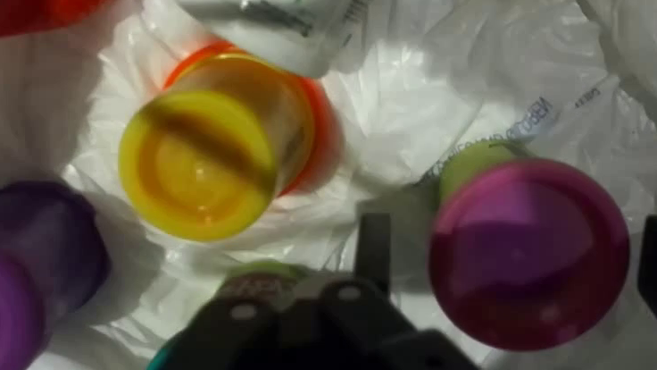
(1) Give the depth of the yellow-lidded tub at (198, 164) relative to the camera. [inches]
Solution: Roughly 6.1 in
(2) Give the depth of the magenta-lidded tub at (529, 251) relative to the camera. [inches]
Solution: Roughly 6.6 in
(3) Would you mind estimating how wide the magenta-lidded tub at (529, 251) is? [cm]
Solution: Roughly 5.1 cm
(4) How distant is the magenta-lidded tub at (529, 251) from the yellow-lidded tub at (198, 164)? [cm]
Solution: Roughly 8.5 cm
